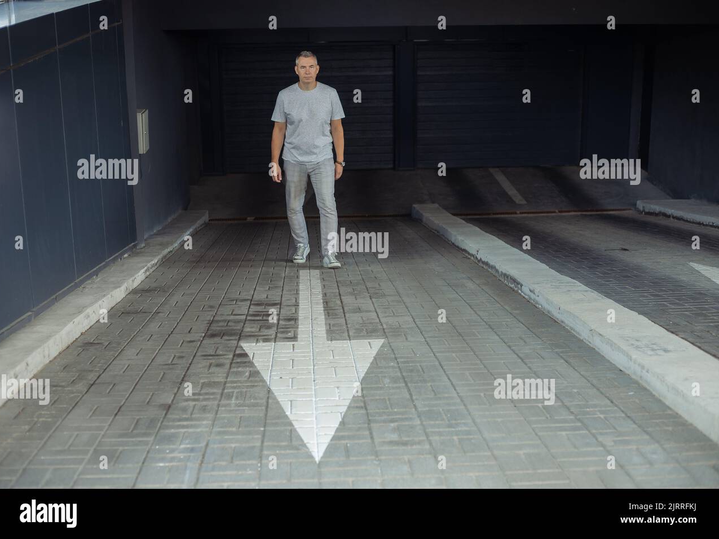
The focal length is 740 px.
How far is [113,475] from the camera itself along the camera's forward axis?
351 cm

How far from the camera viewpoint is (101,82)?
8494mm

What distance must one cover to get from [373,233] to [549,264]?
158 inches

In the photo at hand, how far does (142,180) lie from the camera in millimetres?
10596

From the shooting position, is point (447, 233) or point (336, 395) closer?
point (336, 395)

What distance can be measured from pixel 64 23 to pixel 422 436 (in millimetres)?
5627

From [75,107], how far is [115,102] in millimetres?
1608

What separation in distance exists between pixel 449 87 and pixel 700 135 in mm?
6494

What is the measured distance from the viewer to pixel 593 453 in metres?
3.71

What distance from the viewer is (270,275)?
28.0ft

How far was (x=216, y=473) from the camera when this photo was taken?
3.53 metres

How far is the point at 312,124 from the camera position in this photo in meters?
8.41

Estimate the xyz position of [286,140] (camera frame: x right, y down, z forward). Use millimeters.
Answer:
(-845, -1496, 8584)

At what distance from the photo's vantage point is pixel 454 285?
790cm

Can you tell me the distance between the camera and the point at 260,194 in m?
17.3

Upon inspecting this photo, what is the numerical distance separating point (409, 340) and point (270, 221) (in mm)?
9037

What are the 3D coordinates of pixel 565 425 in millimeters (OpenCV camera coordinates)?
(1133, 859, 4065)

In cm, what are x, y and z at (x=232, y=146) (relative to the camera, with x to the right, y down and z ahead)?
(-330, -320, 1923)

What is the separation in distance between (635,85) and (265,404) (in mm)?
17912

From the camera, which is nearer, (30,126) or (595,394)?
(595,394)

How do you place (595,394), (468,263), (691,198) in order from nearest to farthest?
(595,394) → (468,263) → (691,198)

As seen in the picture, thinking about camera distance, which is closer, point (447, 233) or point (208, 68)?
point (447, 233)

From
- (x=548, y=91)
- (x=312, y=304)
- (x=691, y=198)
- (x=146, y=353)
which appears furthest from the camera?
(x=548, y=91)
